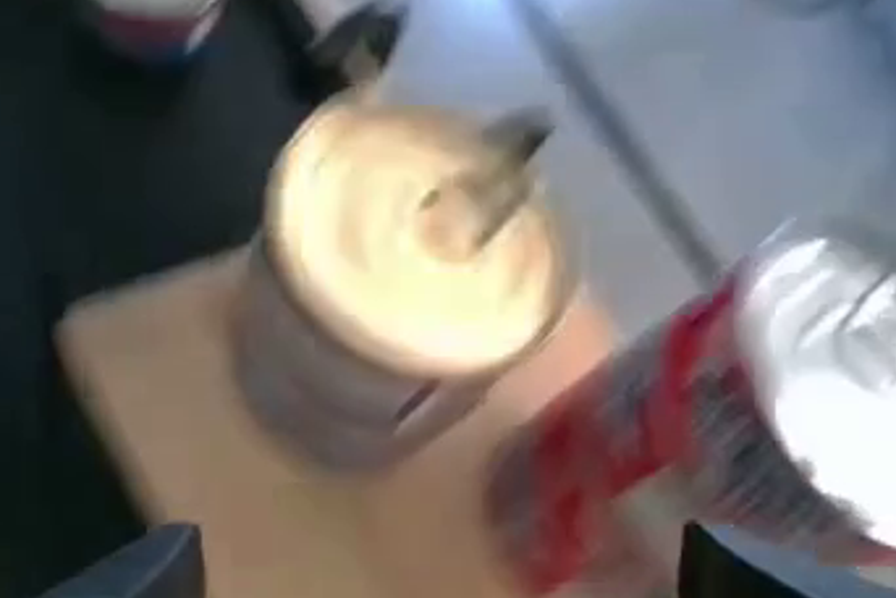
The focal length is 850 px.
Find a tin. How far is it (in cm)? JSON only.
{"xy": [802, 413], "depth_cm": 18.9}
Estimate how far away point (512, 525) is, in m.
0.269
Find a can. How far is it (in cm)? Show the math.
Position in the image: (399, 300)
Edge pixels: (249, 267), (558, 313)
Size in the image = √((558 − 249)² + (313 − 267)²) = 312 px
Physical size ≈ 8.4 cm
Distance = focal length × physical size / size in the image = 850 × 8.4 / 312 = 22.9 cm
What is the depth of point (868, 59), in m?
2.433
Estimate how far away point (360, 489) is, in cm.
29.1
